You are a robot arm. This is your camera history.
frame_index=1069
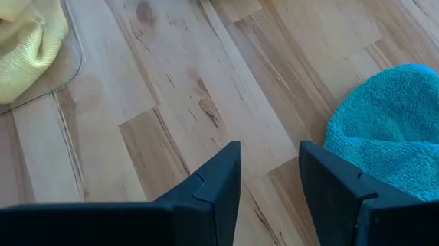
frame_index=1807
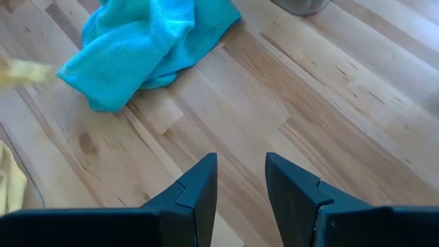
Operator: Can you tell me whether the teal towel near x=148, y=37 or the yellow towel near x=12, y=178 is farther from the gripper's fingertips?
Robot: the yellow towel
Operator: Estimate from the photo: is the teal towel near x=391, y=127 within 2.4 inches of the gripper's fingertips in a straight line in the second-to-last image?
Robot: no
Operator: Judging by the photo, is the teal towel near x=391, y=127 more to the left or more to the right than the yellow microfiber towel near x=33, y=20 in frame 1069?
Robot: right
